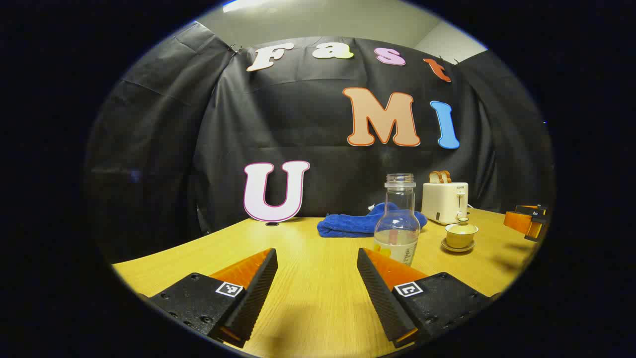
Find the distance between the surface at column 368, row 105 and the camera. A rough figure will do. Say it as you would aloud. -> sixty-two centimetres
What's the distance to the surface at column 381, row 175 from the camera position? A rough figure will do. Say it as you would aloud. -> sixty-six centimetres
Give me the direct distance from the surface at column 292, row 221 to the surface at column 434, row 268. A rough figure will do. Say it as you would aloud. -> fifty-five centimetres
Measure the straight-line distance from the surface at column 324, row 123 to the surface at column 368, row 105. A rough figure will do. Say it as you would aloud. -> twenty-three centimetres
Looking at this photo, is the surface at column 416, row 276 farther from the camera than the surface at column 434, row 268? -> nope
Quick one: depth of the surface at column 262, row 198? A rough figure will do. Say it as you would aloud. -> sixty-four centimetres
